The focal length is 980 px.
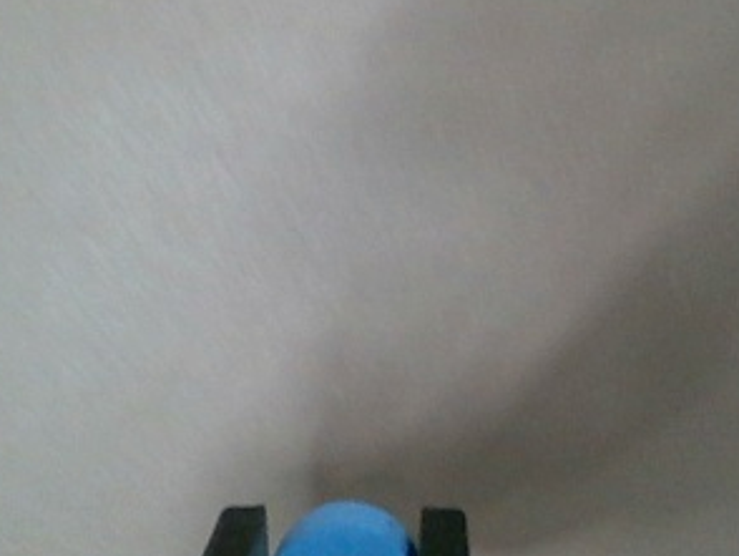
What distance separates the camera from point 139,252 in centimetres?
17.8

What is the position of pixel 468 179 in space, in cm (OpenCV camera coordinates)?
(1.7, -1.7, 16.8)

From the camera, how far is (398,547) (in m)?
0.153

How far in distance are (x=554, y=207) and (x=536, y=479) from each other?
0.049 meters

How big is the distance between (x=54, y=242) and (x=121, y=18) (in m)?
0.043

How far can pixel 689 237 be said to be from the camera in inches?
6.50

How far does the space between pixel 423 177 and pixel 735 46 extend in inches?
2.25

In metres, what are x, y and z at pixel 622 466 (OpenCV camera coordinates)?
(0.045, 0.033, 0.174)

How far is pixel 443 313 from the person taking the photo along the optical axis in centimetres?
17.3

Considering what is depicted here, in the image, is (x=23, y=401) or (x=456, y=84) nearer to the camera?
(x=456, y=84)

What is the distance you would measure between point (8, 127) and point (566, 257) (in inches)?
4.05

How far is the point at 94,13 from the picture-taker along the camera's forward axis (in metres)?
0.172

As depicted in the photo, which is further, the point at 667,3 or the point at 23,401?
the point at 23,401

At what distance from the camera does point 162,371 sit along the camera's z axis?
0.182 meters

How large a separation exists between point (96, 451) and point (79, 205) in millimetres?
46

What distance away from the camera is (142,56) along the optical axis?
17.2 cm

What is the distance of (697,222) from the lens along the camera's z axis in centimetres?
16.4

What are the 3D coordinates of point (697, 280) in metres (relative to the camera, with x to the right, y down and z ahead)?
(0.057, 0.000, 0.166)

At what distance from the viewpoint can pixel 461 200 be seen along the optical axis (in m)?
0.169
